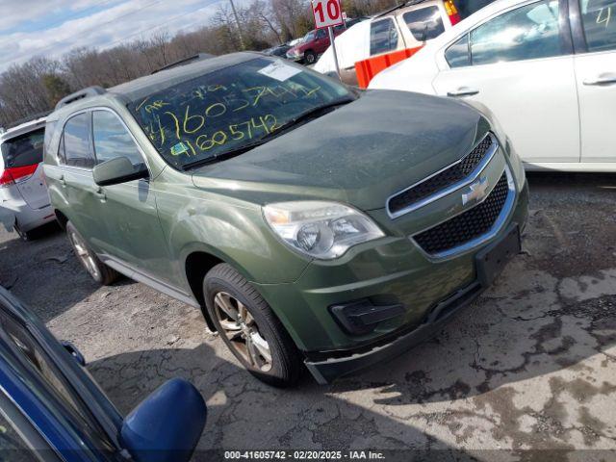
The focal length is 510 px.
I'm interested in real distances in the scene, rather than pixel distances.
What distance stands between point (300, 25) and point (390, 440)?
179 feet

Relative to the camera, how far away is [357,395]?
2705 millimetres

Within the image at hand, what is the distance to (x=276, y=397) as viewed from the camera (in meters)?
2.84

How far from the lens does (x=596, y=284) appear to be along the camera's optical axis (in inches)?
118

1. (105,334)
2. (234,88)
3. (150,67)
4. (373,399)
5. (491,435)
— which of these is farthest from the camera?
(150,67)

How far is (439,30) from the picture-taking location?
8.16m

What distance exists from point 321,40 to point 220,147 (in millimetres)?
27976

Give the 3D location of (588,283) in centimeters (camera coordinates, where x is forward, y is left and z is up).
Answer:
(302, -165, -31)

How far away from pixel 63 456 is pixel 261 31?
66.2m

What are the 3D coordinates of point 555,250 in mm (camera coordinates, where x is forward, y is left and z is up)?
(3457, -1665, -133)

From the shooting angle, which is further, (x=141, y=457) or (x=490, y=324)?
(x=490, y=324)

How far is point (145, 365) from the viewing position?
3.57 meters

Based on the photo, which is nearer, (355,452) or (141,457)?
(141,457)

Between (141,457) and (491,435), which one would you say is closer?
(141,457)

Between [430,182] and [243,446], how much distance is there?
1599 millimetres

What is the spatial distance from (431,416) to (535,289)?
1.18 m

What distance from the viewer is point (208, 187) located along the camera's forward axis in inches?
104

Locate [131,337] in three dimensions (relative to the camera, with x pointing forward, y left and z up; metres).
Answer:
(4.02, 1.38, -0.83)

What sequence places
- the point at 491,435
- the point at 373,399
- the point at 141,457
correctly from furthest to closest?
1. the point at 373,399
2. the point at 491,435
3. the point at 141,457

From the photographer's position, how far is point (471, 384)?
8.29ft

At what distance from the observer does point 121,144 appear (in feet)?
11.1

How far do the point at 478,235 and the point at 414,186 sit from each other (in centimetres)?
44

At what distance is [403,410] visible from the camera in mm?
2500
